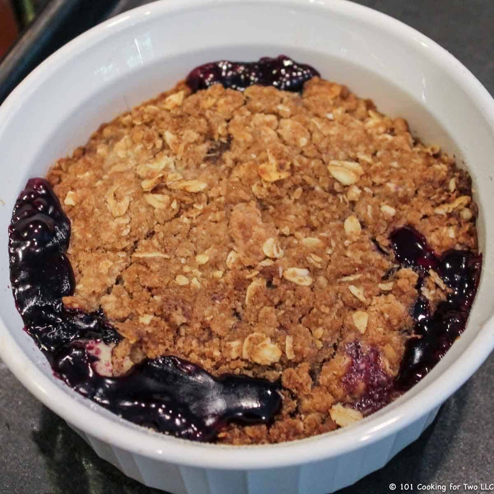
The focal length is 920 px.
Taking the baked dessert in dish at pixel (247, 256) as the reference, the spot at pixel (322, 50) is farther away by 4 centimeters.
The estimated depth of the spot at pixel (484, 203) from the camera is 27 centimeters.
The distance from the camera to the spot at pixel (360, 196) is 28 centimeters.
The spot at pixel (308, 326) appears at a camera distance of 26 centimeters.
